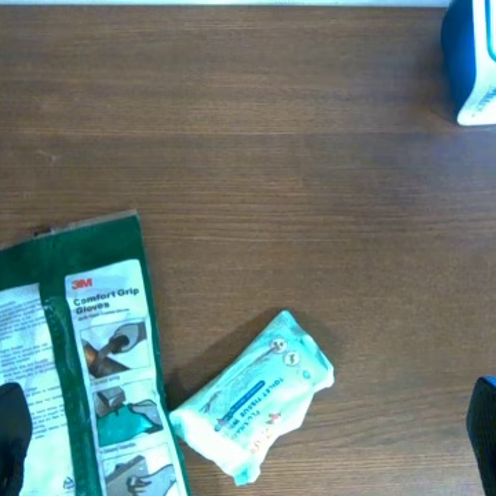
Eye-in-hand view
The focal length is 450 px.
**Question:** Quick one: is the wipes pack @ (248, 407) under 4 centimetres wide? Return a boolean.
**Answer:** False

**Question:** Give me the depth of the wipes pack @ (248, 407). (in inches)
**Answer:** About 12.5 inches.

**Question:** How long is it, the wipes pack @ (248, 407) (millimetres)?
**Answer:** About 115 millimetres.

